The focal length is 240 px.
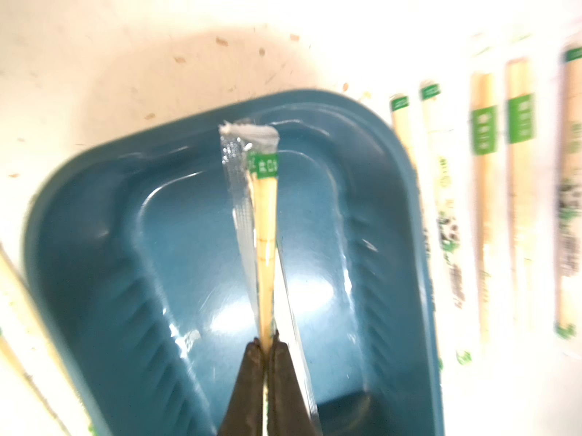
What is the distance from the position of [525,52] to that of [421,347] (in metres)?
0.18

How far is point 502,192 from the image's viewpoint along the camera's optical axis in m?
0.19

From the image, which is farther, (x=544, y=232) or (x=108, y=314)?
(x=544, y=232)

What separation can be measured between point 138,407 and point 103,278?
0.07 metres

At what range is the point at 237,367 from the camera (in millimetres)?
178

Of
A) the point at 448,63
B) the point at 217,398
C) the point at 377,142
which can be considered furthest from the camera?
the point at 217,398

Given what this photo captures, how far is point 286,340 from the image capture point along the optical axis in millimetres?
178

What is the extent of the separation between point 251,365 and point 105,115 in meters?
0.15

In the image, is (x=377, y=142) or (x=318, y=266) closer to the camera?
(x=377, y=142)

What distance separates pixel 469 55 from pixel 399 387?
0.651ft

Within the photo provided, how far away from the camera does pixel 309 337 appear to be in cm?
18.2

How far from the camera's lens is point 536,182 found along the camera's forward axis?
188mm

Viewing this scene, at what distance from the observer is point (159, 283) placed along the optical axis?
15.4 cm

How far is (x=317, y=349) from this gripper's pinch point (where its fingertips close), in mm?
104

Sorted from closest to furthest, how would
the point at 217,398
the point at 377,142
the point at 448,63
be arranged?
1. the point at 377,142
2. the point at 448,63
3. the point at 217,398

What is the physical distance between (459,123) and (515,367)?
0.20 meters

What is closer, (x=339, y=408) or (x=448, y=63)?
(x=448, y=63)

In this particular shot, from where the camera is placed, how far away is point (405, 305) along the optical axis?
13.5 cm

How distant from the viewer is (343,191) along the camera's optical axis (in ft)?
0.53

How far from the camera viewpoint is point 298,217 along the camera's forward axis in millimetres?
162

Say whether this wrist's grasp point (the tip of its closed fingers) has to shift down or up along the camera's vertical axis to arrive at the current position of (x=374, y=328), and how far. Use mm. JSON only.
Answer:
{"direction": "down", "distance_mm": 22}

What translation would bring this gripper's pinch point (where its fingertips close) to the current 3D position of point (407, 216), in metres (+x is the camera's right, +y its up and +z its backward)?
(0.060, 0.050, -0.017)

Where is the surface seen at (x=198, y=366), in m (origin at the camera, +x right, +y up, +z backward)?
(-0.068, -0.102, -0.173)

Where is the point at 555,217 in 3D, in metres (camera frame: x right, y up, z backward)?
(0.190, 0.001, -0.197)

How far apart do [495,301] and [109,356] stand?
10.38 inches

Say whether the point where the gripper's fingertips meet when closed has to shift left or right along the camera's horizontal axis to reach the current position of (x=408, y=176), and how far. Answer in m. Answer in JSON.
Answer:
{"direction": "right", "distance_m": 0.057}

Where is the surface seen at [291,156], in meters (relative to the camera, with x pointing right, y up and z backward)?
(0.000, 0.036, -0.152)
